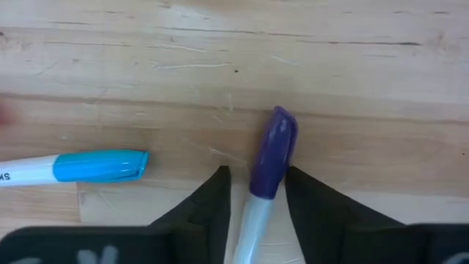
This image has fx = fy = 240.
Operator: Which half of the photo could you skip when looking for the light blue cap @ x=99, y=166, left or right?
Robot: Right.
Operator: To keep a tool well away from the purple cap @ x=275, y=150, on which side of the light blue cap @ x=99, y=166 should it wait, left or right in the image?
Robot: Left.
